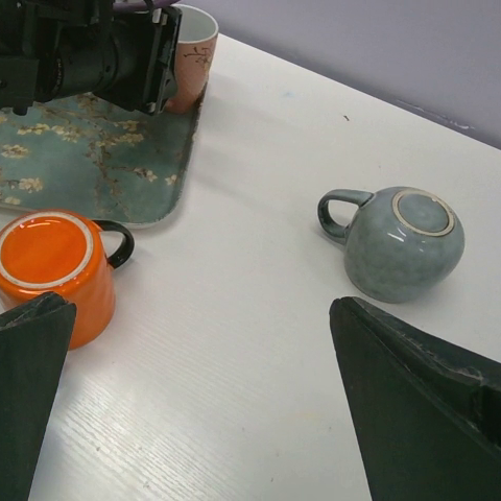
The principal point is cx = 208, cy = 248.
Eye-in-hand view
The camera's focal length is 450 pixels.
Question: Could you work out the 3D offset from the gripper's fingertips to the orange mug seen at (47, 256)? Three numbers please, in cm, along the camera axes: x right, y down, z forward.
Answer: [-11.4, -1.2, 17.6]

